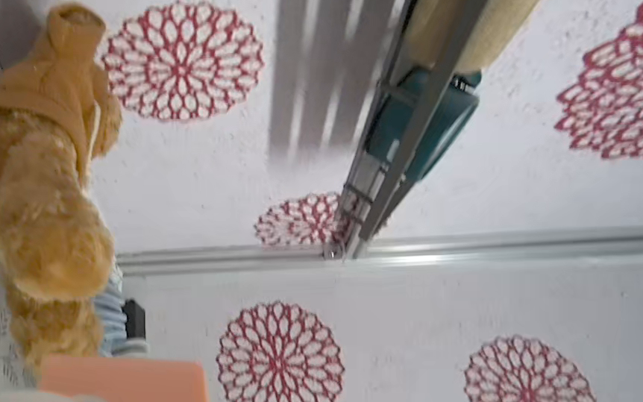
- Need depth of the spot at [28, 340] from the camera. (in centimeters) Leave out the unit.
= 28.6
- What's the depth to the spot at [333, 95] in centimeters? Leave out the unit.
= 62.5
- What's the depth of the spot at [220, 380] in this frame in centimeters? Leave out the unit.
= 84.7
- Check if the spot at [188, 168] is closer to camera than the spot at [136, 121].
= No
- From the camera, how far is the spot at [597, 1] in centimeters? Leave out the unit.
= 57.1
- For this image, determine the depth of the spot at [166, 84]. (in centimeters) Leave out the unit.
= 55.2
